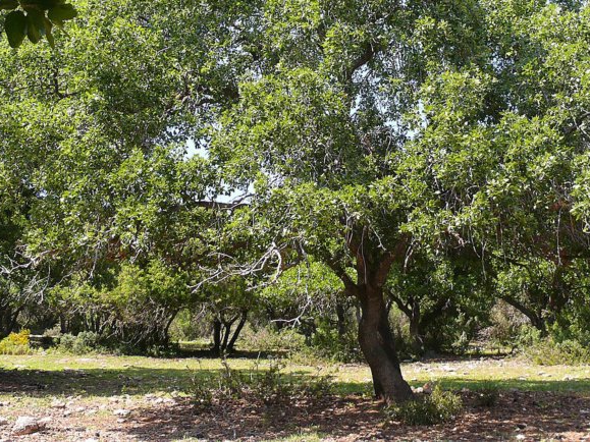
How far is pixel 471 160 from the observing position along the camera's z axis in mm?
6856

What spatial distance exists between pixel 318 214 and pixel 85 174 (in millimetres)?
3336

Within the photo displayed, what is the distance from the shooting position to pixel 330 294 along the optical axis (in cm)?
1838

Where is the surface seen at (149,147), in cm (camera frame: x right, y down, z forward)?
(-217, -110, 888)

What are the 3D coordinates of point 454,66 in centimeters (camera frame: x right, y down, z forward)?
(220, -213, 807)

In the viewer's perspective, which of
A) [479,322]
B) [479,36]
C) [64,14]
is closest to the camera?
[64,14]

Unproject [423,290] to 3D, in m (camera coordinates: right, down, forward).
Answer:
(4.83, 2.63, 22.08)

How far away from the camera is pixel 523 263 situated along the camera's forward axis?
1073 centimetres

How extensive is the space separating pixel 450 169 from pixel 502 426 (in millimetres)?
4131

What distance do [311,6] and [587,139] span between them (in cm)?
421

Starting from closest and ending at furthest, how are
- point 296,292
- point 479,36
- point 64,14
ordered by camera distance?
point 64,14
point 479,36
point 296,292

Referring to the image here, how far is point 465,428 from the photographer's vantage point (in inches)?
334

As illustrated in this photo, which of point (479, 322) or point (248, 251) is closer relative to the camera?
point (248, 251)

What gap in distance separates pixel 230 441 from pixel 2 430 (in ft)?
11.4

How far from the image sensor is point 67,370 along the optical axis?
18.5 meters

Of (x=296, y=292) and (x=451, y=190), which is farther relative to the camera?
(x=296, y=292)

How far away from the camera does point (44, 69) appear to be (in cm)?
959

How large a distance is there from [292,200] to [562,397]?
7375 mm

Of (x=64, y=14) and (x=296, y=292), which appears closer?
(x=64, y=14)

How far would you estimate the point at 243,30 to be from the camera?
9.58 m

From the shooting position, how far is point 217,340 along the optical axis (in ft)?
103

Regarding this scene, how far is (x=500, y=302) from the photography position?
32104mm

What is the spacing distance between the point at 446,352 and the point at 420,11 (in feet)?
64.2
